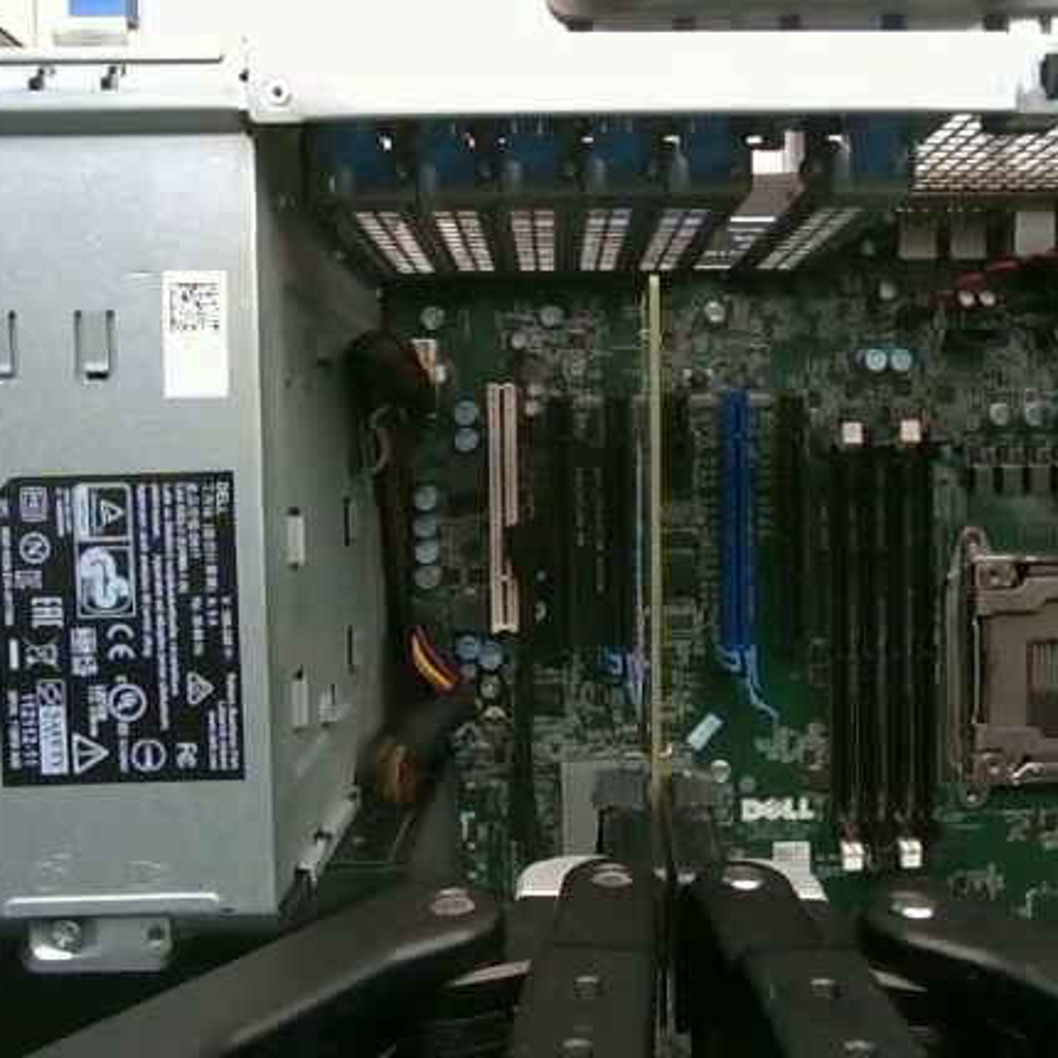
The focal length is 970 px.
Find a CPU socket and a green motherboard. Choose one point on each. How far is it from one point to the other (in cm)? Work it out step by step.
CPU socket: at (1049, 628), depth ≈ 35.0 cm
Green motherboard: at (884, 436), depth ≈ 33.4 cm
Gap across the image ≈ 9.5 cm
Depth gap = 35.0 − 33.4 = 1.6 cm
Straight-line distance = √(gap across the image² + depth gap²) = √(9.5² + 1.6²) = 9.6 cm
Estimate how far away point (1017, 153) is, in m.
0.276
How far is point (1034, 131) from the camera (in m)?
0.218
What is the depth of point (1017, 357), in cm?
35.2
